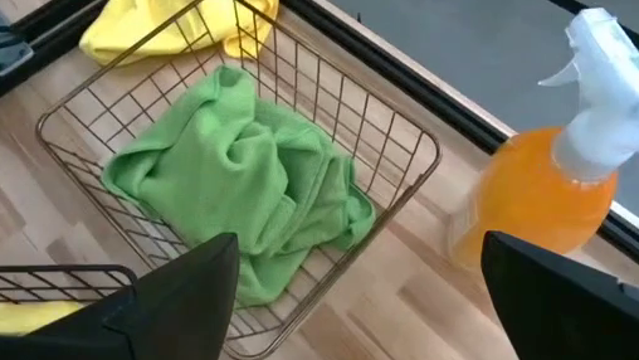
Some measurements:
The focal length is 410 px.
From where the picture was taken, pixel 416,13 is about 172.5 cm away.
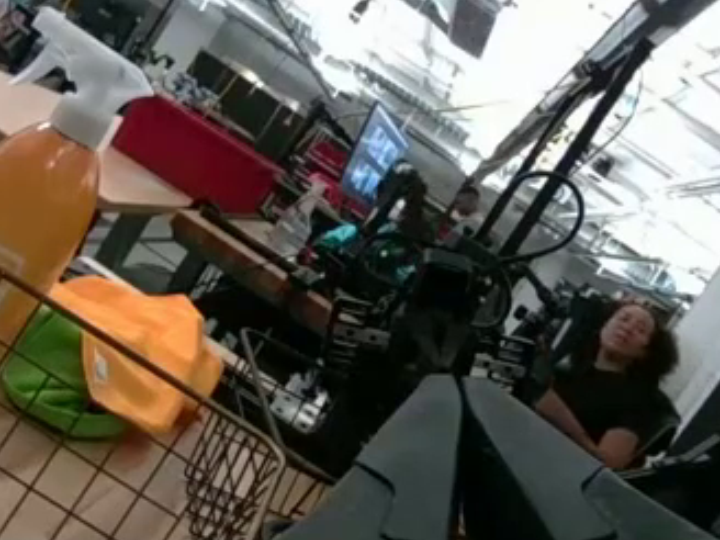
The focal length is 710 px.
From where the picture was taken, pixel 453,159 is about 560.7 cm away.
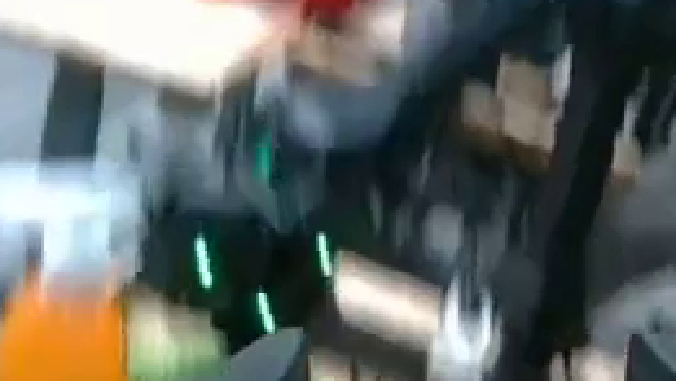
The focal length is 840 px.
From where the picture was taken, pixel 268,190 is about 53.9 cm away.
